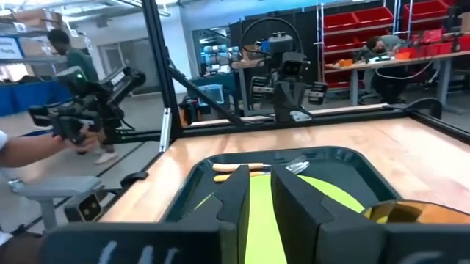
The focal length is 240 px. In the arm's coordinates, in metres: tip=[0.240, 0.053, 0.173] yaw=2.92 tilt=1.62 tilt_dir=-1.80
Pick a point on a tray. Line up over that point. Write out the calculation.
Tray: at (340, 167)
Going straight down, the gripper lands: below the picture
Gap right in the picture ~ 0.167 m
Gap up in the picture ~ 0.318 m
Picture right, in the arm's axes = (cos(yaw), sin(yaw)) = (cos(2.92), sin(2.92)) = (-0.976, 0.220)
Picture up, in the arm's axes = (-sin(yaw), cos(yaw)) = (-0.220, -0.976)
Move = gap right * picture right + gap up * picture up = 0.167 * (-0.976, 0.220) + 0.318 * (-0.220, -0.976) = (-0.233, -0.274) m
Target = tip + move = (0.240, 0.053) + (-0.233, -0.274) = (0.007, -0.221) m
Distance to move = sqrt((-0.233)**2 + (-0.274)**2) = 0.360 m
Lined up to begin with (within 0.02 m)? 0.360 >= 0.02, so no
